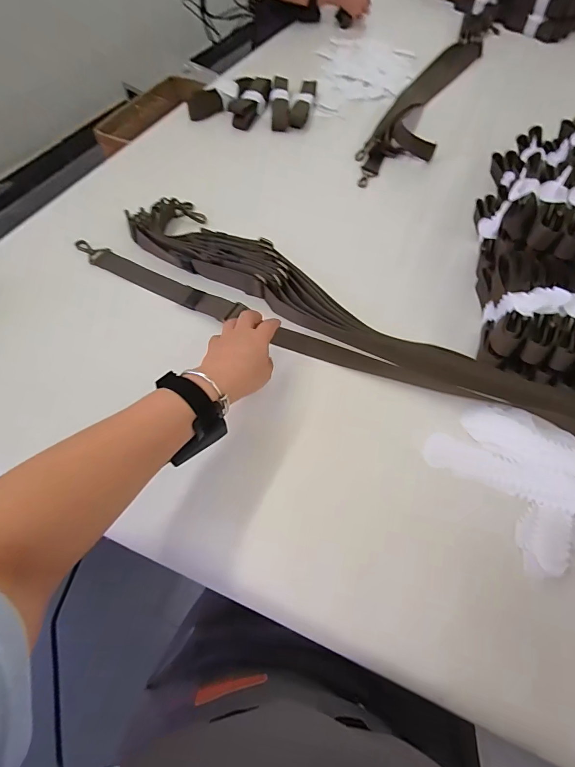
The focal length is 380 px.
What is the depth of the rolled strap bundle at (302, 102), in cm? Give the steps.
Endpoints: (311, 80), (294, 128)
True span ≈ 12.4 cm
Span in the image = √((311 - 294)² + (128 - 80)²) = 51 px
Depth = focal length · true span / span in the image = 380 · 12.4 / 51 = 92.4 cm
